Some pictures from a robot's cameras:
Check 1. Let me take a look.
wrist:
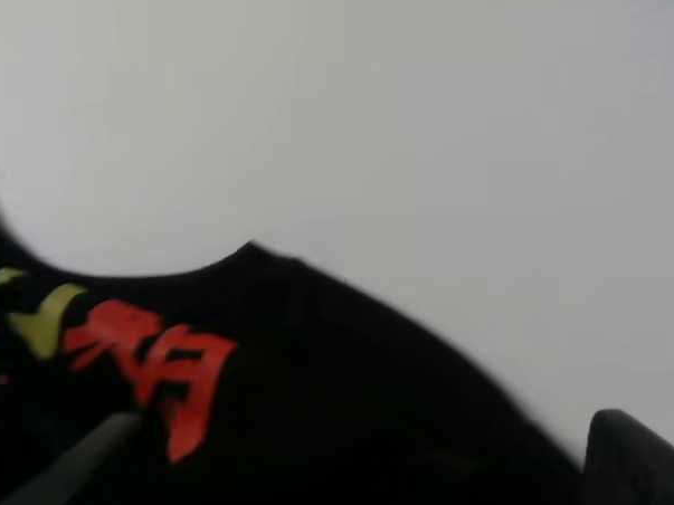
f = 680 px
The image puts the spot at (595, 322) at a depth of 10 inches.
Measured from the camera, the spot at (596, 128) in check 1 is 11 inches away.
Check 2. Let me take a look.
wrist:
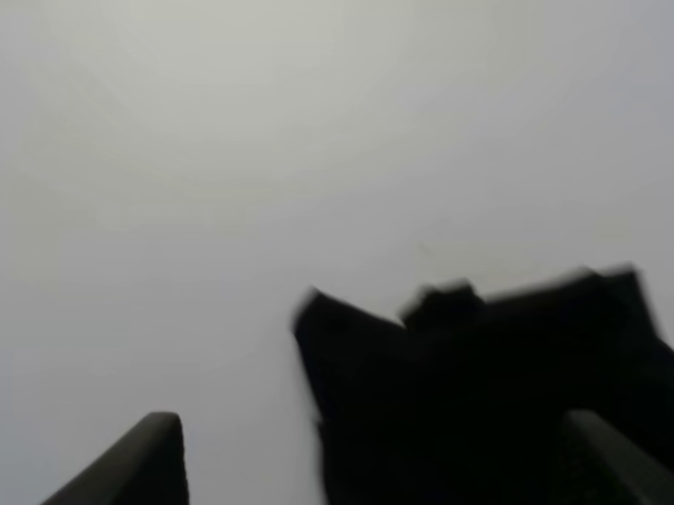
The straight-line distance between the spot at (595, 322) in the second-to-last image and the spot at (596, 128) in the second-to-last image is 3 inches.
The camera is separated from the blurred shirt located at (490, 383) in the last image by 12 inches.
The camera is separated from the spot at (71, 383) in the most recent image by 12 inches.
